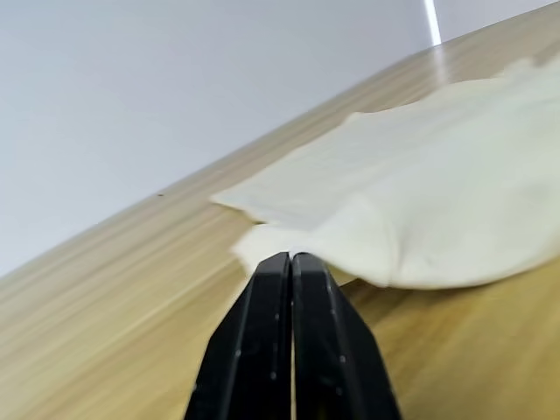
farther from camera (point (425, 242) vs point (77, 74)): point (77, 74)
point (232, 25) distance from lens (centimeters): 53.9
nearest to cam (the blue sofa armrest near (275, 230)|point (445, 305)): No blue sofa armrest in view
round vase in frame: No
